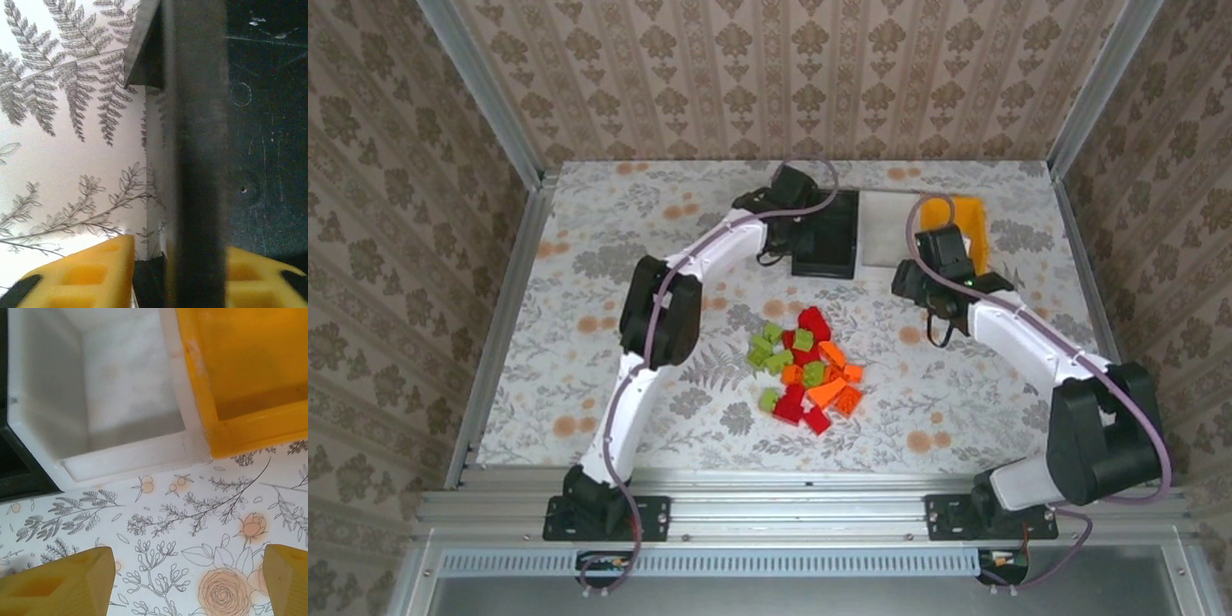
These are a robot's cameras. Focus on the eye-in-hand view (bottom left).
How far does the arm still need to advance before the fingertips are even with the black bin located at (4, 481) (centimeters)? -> 10.0
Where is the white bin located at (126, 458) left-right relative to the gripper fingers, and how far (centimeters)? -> 4.4 to the left
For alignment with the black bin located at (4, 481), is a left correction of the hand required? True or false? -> True.
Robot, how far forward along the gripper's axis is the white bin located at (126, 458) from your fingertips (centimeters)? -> 9.8
